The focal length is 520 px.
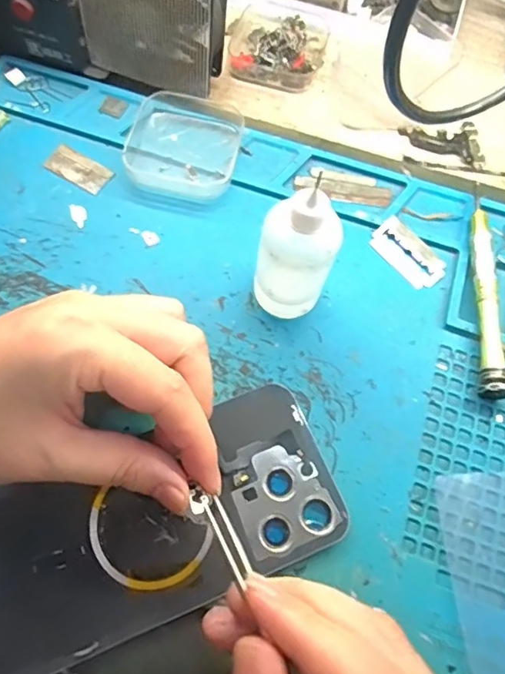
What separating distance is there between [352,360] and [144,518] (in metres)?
0.12

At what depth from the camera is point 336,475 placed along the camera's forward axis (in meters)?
0.25

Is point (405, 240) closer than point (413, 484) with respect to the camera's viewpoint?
No

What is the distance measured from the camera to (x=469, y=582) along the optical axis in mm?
236

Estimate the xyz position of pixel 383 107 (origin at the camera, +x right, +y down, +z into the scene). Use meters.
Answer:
(0.085, -0.149, 0.335)

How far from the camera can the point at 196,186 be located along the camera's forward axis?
0.30 m

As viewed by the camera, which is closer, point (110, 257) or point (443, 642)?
point (443, 642)

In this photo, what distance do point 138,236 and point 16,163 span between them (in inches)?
3.49

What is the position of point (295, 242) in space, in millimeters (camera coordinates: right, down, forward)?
(18, -40, 221)

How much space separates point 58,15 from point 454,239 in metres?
0.26

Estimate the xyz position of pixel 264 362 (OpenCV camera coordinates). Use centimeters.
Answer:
(0.6, 1.2, 26.5)

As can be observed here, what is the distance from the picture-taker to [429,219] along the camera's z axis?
0.991 feet

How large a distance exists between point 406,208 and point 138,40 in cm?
18.7

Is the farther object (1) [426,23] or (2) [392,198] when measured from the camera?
(1) [426,23]

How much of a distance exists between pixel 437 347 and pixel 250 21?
25.7 centimetres

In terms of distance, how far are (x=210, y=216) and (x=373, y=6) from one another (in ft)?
0.69

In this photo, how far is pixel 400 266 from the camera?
0.29 metres

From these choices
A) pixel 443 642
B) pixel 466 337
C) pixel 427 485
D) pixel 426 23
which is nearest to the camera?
pixel 443 642

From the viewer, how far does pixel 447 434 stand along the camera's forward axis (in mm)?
259

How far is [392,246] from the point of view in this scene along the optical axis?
0.29 meters

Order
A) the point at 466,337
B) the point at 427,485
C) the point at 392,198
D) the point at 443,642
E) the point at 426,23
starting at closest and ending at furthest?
the point at 443,642 → the point at 427,485 → the point at 466,337 → the point at 392,198 → the point at 426,23

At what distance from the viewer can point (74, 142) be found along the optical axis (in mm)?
305

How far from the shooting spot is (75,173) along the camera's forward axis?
0.30 meters
